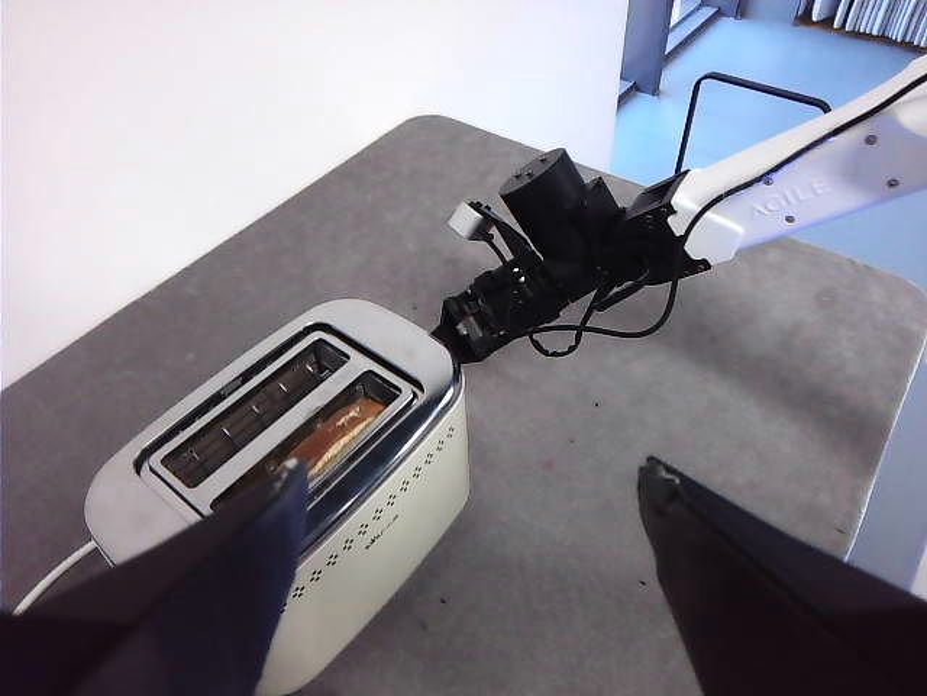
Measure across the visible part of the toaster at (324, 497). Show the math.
True size ≈ 21.6 cm
Edge pixels: (200, 386), (409, 574)
Size in the image = sqrt((409 - 200)^2 + (574 - 386)^2) = 281 px
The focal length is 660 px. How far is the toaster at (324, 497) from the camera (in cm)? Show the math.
Depth = focal length * true size / size in the image = 660 * 21.6 / 281 = 50.7 cm
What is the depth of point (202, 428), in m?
0.453
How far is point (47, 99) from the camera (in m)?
0.628
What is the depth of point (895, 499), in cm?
59.2
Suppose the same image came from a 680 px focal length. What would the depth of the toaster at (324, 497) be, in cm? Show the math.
Depth = focal length * true size / size in the image = 680 * 21.6 / 281 = 52.3 cm
